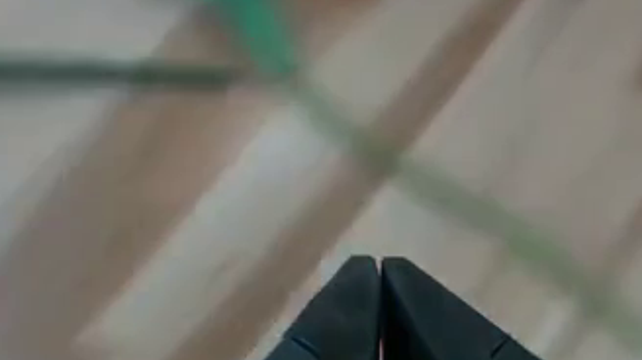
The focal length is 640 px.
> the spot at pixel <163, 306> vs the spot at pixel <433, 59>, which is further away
the spot at pixel <433, 59>
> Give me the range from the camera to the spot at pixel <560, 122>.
0.252m
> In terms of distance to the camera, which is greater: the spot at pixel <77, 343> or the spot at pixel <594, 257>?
the spot at pixel <594, 257>
